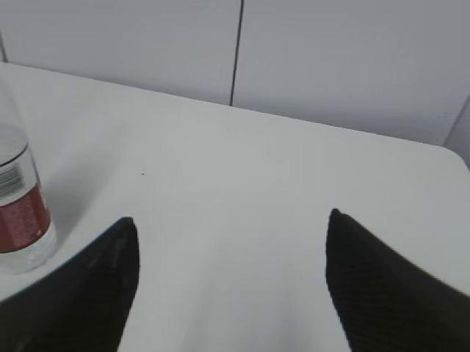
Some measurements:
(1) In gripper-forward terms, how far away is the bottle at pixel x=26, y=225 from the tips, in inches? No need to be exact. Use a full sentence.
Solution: Projected onto the approach axis, the distance from the fingertips to the bottle at pixel x=26, y=225 comes to 6 inches.
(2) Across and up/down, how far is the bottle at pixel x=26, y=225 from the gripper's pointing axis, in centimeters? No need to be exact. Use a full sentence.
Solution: Aligning the claw with the bottle at pixel x=26, y=225 in the gripper's own frame takes 17 centimeters left and 10 centimeters down.
